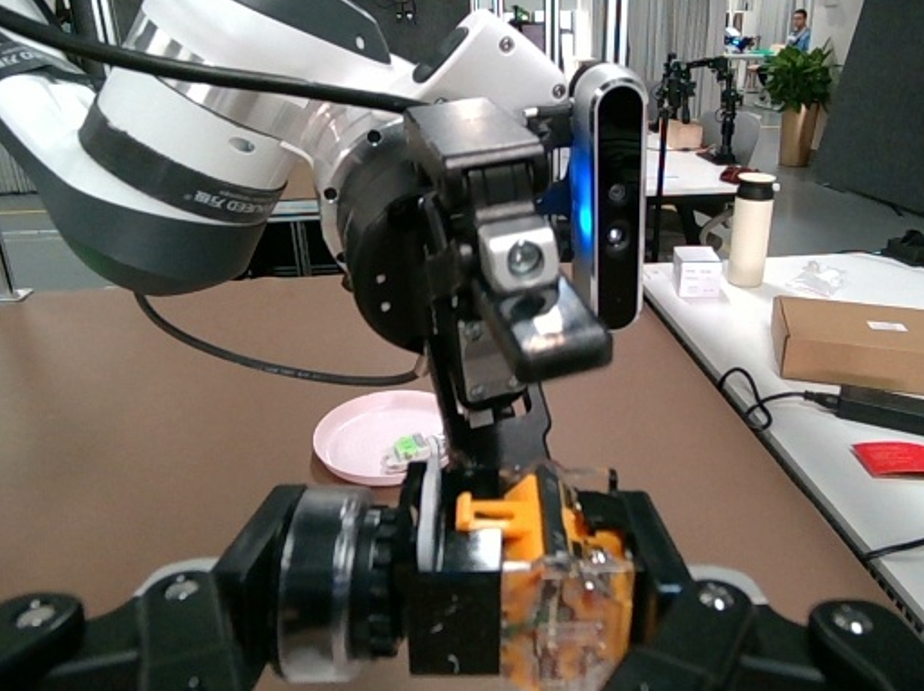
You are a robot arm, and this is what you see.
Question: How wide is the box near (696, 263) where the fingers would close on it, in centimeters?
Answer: around 8.7 cm

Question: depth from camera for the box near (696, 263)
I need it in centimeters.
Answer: around 132.2 cm

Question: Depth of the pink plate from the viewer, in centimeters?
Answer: around 84.8 cm

